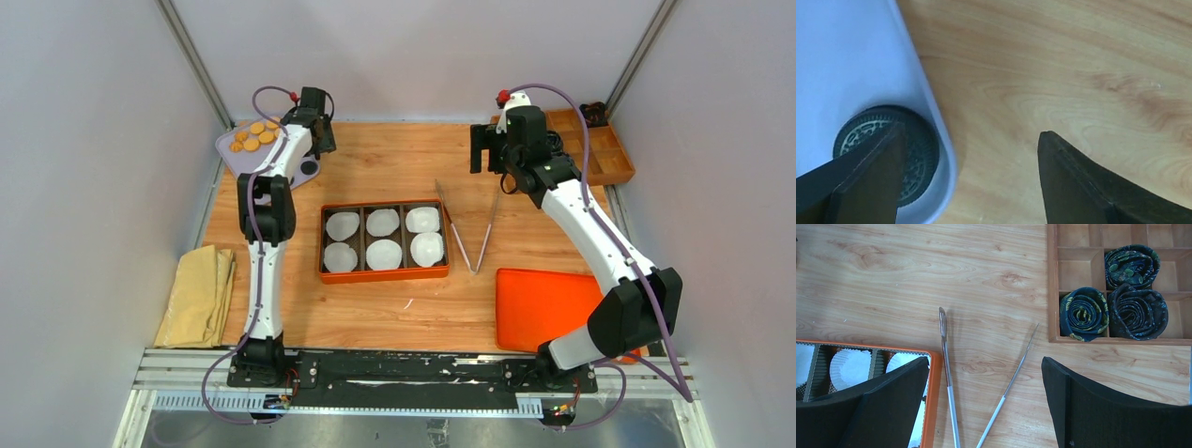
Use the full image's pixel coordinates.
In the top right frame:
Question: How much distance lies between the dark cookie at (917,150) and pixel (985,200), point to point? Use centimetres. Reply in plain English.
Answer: Measured point to point, the dark cookie at (917,150) and pixel (985,200) are 4.5cm apart.

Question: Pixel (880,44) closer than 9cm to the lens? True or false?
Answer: false

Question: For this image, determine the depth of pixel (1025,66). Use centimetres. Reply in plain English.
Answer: From where the picture was taken, pixel (1025,66) is about 18.2cm away.

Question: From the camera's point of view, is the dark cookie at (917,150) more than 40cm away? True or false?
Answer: false

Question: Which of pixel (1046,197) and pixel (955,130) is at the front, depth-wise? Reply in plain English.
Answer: Of pixel (1046,197) and pixel (955,130), the camera is closer to pixel (1046,197).

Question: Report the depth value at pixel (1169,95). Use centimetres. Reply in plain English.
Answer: The distance from the camera to pixel (1169,95) is 18.8cm.

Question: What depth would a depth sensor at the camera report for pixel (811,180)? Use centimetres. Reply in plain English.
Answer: In camera coordinates, pixel (811,180) has a depth of 8.8cm.

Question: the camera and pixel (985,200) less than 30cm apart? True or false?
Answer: true

